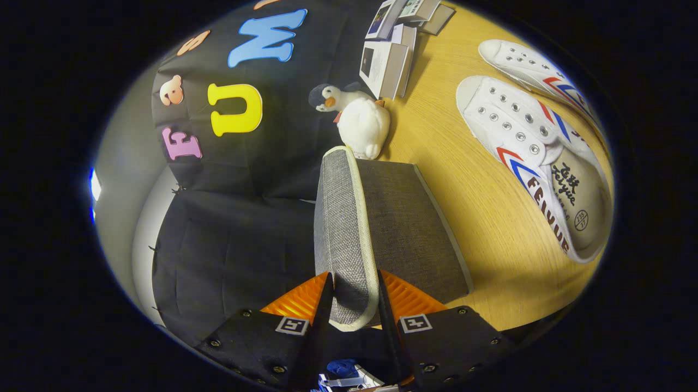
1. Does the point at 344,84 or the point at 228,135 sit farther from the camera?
The point at 228,135
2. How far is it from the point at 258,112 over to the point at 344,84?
15.5 in
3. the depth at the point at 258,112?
24.1 in
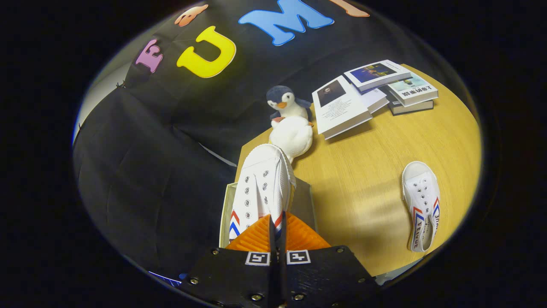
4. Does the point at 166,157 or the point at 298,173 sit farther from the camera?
The point at 166,157
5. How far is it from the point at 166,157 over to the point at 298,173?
33.0 in
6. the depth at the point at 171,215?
24.0 in
